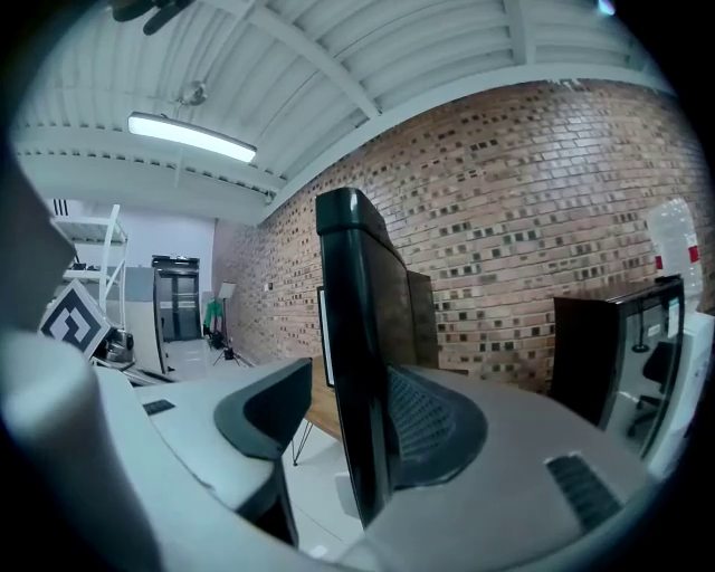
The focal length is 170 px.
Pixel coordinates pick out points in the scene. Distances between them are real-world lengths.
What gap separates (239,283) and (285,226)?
198.4cm

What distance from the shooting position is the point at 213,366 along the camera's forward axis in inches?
102.08

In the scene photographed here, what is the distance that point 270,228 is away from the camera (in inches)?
87.81

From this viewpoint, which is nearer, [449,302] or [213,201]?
[449,302]

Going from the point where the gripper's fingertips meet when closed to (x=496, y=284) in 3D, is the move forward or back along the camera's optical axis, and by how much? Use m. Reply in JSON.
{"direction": "forward", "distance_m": 0.618}

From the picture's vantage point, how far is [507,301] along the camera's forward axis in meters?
0.685

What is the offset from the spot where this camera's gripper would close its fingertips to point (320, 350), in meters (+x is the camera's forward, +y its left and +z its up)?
(1.411, 0.308, -0.625)

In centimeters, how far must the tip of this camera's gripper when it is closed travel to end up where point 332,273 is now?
5.7

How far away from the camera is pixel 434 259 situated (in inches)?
36.90

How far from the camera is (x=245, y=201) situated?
2139mm

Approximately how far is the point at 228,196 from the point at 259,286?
1.419m

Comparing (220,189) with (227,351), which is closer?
(220,189)

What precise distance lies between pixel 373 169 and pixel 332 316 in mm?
1434

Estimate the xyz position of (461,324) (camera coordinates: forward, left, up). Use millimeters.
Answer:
(826, -604, -254)

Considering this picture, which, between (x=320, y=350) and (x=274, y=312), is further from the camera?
(x=274, y=312)

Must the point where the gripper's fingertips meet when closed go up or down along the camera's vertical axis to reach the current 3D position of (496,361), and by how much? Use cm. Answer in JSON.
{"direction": "down", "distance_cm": 39.1}

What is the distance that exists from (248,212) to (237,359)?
314.2 cm

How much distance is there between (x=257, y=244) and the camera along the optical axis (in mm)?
2507

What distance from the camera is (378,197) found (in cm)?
117.7

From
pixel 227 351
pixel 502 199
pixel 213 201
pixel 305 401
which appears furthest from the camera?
pixel 227 351

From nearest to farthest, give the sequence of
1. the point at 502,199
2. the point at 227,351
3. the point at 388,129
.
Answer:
the point at 502,199 < the point at 388,129 < the point at 227,351

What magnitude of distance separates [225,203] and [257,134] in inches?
42.14

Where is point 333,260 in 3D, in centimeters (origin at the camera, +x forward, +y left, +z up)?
(10.7, 1.3, 1.2)

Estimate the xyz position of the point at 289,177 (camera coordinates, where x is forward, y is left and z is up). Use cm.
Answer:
(206.5, 88.1, 142.0)

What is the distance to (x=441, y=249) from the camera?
909 mm

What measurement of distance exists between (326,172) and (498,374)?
211.0 cm

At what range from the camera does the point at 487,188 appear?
73.5cm
